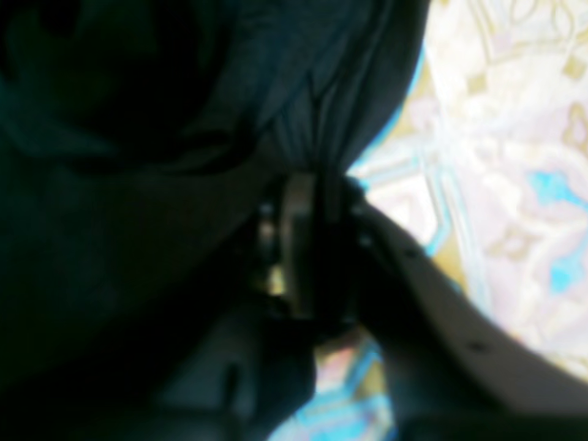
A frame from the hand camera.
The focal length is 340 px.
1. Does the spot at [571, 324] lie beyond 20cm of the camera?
nope
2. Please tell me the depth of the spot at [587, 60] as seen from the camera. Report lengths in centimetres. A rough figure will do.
10cm
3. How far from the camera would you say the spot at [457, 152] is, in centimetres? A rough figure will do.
11cm
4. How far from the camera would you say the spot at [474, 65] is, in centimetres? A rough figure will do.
10cm
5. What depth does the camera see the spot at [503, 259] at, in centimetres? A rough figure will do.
11cm
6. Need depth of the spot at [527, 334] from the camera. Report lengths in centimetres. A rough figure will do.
11cm
